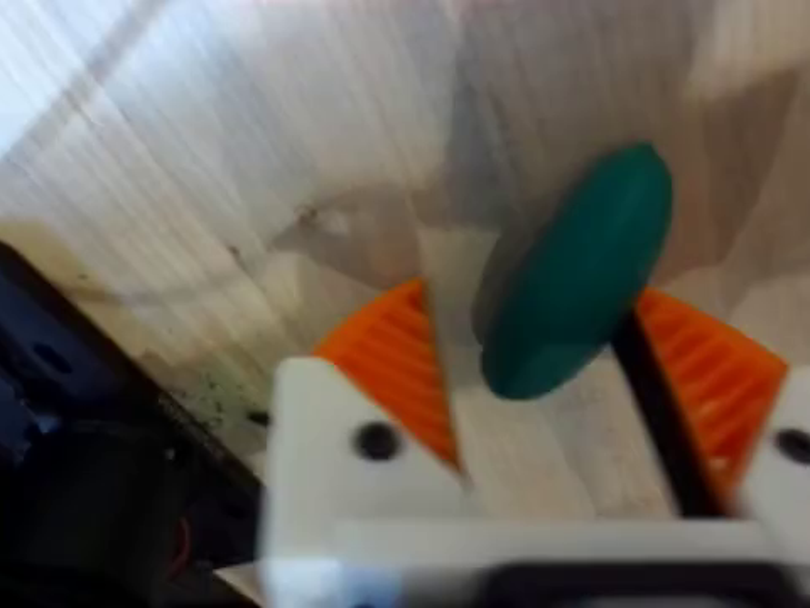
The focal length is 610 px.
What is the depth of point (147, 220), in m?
0.191
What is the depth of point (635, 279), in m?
0.185
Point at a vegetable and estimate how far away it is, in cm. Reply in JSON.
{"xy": [576, 271], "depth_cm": 17.2}
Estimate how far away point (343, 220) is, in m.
0.189
